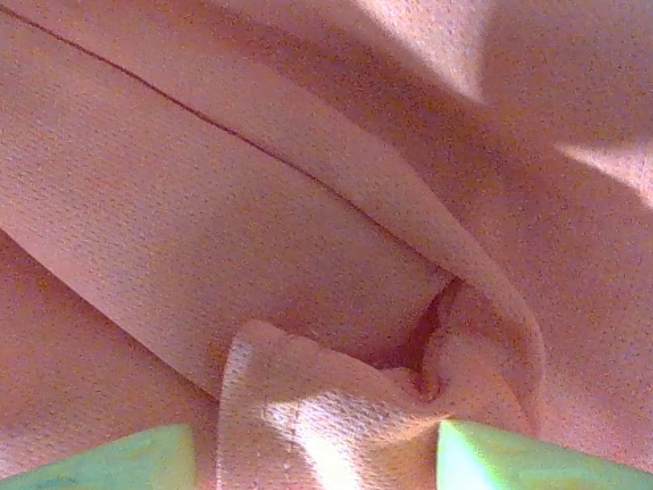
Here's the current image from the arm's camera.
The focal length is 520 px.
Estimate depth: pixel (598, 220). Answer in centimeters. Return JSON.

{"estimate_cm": 11}

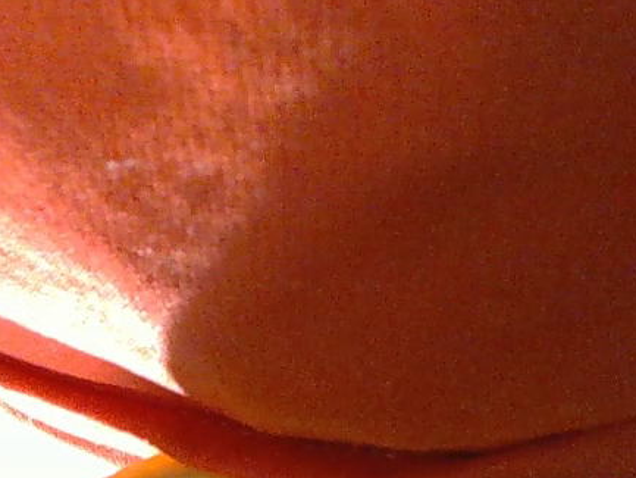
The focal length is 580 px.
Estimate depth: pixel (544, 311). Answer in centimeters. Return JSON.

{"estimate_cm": 6}

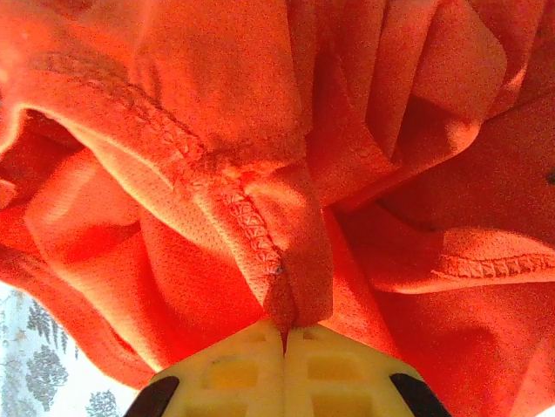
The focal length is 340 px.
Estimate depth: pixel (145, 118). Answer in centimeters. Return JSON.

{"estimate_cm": 7}

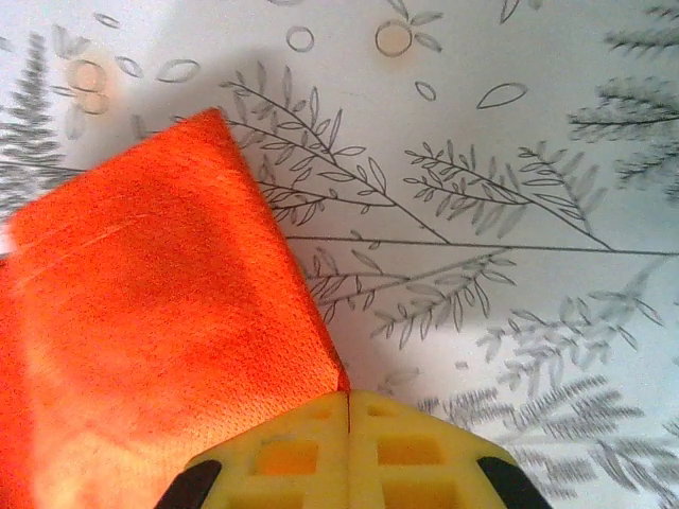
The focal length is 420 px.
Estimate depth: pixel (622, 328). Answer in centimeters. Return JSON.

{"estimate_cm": 11}

